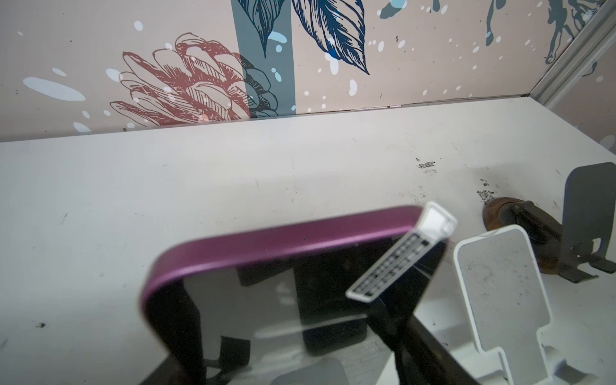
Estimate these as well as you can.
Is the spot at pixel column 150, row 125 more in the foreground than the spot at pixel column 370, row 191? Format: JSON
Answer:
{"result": false}
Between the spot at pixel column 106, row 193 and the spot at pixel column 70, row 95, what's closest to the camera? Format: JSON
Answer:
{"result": "spot at pixel column 106, row 193"}
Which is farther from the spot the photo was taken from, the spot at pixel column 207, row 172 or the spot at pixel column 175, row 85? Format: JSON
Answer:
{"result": "spot at pixel column 175, row 85"}
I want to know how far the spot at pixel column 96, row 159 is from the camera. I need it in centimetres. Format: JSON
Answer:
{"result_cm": 30.7}
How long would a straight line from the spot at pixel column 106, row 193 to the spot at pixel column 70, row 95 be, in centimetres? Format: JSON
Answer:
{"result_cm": 19.0}
